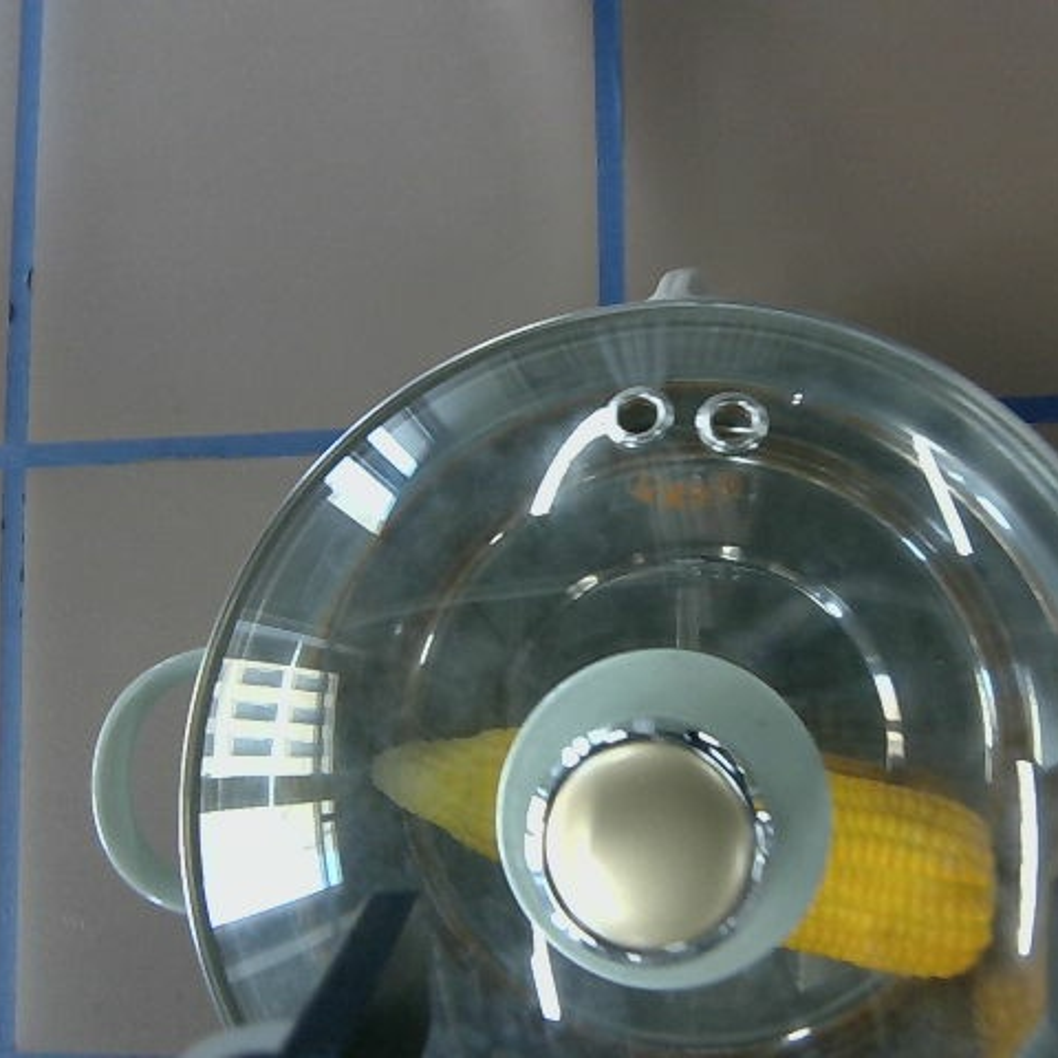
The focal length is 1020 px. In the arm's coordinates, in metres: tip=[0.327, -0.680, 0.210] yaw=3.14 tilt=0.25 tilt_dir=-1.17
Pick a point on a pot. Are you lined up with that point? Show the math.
Pot: pixel (640, 759)
Spot straight below the gripper: (732, 892)
Gap right in the image ≈ -0.014 m
Gap up in the image ≈ 0.022 m
Image right, in the arm's axes = (cos(yaw), sin(yaw)) = (cos(3.14), sin(3.14)) = (-1.000, 0.002)
Image up, in the arm's axes = (-sin(yaw), cos(yaw)) = (-0.002, -1.000)
Move = gap right × image right + gap up × image up = -0.014 × (-1.000, 0.002) + 0.022 × (-0.002, -1.000) = (0.014, -0.022) m
New position = tip + move = (0.327, -0.680) + (0.014, -0.022) = (0.341, -0.702) m
Length of the move = √(0.014² + (-0.022)²) = 0.026 m
Lined up (within 0.02 m)? 0.026 ≥ 0.02, so no
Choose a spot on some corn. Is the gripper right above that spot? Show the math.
Corn: pixel (904, 898)
Spot straight below the gripper: (732, 892)
Gap right in the image ≈ 0.039 m
Gap up in the image ≈ -0.019 m
Image right, in the arm's axes = (cos(yaw), sin(yaw)) = (cos(3.14), sin(3.14)) = (-1.000, 0.002)
Image up, in the arm's axes = (-sin(yaw), cos(yaw)) = (-0.002, -1.000)
Move = gap right × image right + gap up × image up = 0.039 × (-1.000, 0.002) + (-0.019) × (-0.002, -1.000) = (-0.039, 0.019) m
New position = tip + move = (0.327, -0.680) + (-0.039, 0.019) = (0.288, -0.661) m
Length of the move = √((-0.039)² + 0.019²) = 0.043 m
Lined up (within 0.02 m)? 0.043 ≥ 0.02, so no
